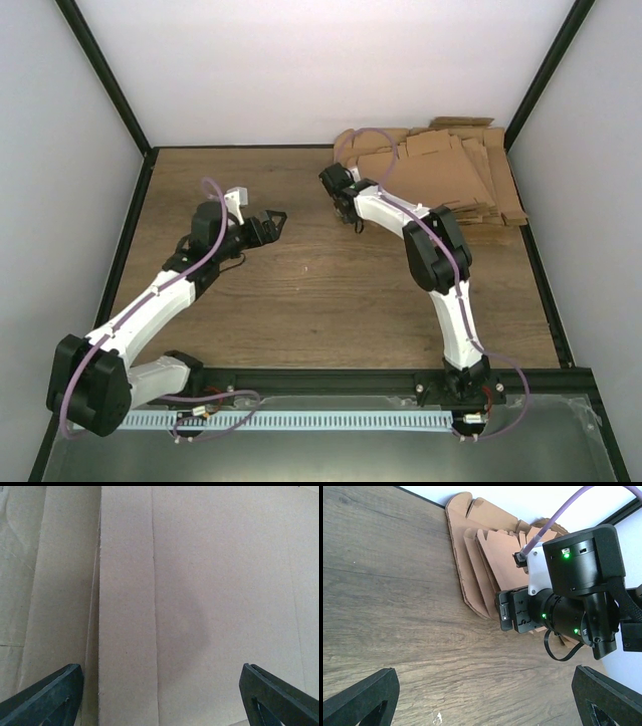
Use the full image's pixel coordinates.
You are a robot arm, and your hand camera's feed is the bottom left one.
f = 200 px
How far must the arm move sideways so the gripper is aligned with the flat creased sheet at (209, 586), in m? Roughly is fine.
That's 0.03 metres right.
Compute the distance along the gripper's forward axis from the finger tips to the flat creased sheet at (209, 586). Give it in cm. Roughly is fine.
Looks like 5 centimetres.
